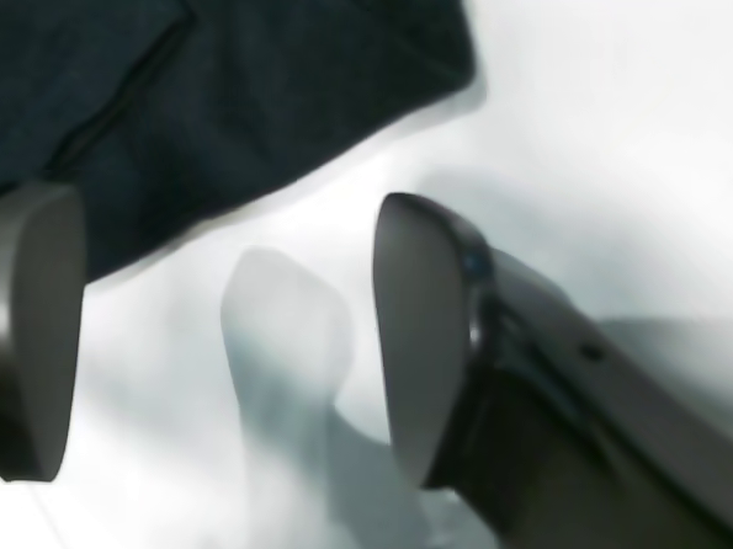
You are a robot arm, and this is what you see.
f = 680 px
depth at point [107, 208] - 167 millimetres
point [267, 502] z distance from camera - 176 millimetres
distance from point [349, 65] to point [423, 394] - 89 millimetres
far object point [150, 234] vs point [423, 394] - point [150, 234]
point [349, 65] camera range - 158 millimetres
distance camera to point [607, 0] - 154 millimetres
